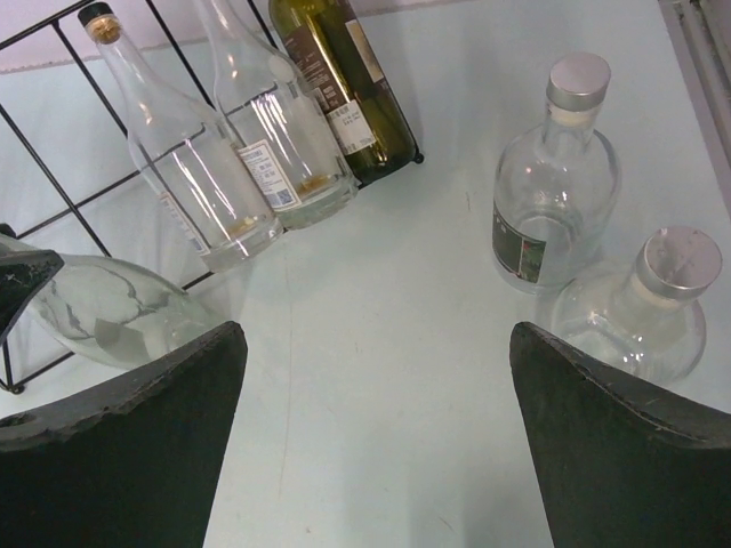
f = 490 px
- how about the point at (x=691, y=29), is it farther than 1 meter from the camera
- no
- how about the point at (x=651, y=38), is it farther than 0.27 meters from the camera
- yes
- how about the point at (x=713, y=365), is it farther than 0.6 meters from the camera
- no
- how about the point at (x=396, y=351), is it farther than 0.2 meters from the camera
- yes
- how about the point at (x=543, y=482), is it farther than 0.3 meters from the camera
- no
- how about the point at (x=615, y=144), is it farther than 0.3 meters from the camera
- yes
